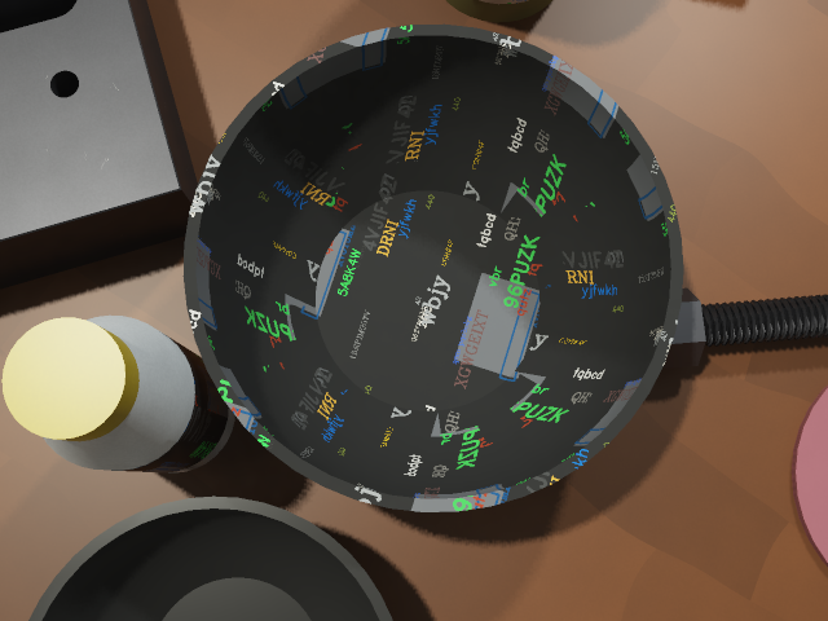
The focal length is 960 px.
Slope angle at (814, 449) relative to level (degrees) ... 0
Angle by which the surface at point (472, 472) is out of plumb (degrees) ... 23
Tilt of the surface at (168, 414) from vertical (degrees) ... 20
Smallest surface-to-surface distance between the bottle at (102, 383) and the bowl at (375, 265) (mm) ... 4
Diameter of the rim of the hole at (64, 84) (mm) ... 10
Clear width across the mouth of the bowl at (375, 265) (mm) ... 144
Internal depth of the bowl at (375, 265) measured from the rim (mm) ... 67
